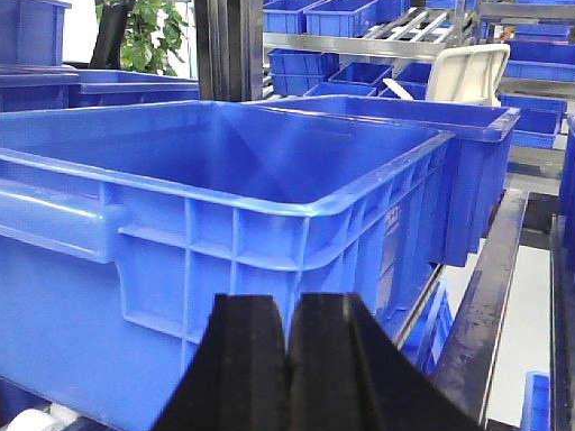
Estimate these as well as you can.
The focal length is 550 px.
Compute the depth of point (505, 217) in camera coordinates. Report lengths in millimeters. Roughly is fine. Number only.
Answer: 864
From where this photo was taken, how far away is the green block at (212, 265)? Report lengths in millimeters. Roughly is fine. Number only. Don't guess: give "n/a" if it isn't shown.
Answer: n/a
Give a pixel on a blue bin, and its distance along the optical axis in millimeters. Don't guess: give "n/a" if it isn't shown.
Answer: (185, 191), 264 mm
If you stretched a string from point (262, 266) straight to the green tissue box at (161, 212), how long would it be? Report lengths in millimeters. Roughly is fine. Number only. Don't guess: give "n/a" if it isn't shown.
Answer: n/a
